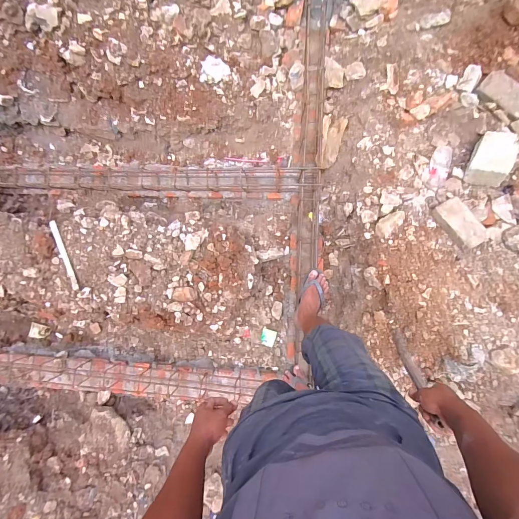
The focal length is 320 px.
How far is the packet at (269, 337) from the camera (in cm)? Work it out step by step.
Edges: (271, 329), (265, 346)
True span: about 8.6 cm
Apparent span = sqrt((271 - 265)^2 + (346 - 329)^2) = 18 px
Distance from the camera = focal length * true span / apparent span = 320 * 8.6 / 18 = 152.9 cm
